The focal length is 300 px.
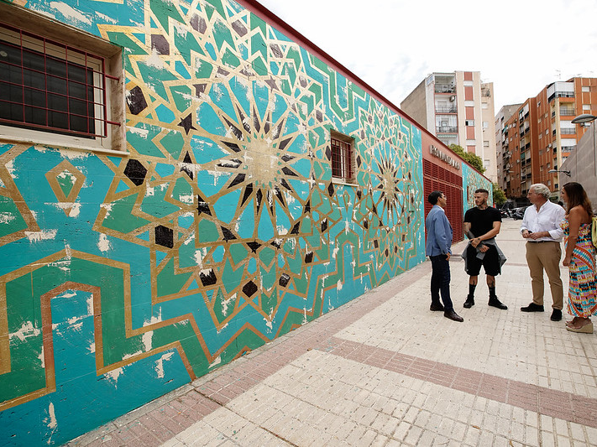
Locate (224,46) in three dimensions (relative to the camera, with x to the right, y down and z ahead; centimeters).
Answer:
(-86, -208, 356)

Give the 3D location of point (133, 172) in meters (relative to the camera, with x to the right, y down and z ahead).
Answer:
(-1.46, -0.46, 2.73)

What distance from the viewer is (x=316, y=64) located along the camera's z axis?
5.14m

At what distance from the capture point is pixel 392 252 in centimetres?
781

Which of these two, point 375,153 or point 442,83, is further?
point 442,83

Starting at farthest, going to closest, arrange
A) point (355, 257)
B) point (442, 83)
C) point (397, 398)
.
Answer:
point (442, 83)
point (355, 257)
point (397, 398)

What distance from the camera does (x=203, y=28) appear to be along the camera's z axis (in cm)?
333

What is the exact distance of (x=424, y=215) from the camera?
410 inches

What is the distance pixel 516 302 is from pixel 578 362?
246 cm

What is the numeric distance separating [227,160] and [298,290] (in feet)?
7.32

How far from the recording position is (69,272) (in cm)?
237

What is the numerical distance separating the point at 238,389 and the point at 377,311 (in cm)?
300

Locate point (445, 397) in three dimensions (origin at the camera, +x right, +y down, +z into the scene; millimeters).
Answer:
(1340, 1588, 2673)

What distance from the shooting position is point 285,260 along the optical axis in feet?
14.4

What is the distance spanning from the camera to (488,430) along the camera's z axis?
7.35 ft

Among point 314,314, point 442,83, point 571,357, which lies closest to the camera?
point 571,357

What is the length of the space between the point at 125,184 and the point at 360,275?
15.9 ft

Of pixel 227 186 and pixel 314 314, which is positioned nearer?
pixel 227 186

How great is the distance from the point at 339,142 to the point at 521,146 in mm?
62416

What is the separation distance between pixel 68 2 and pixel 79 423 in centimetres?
324

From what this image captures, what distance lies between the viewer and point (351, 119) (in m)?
6.15

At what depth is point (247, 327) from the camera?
12.2 ft

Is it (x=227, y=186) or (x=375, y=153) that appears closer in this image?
(x=227, y=186)
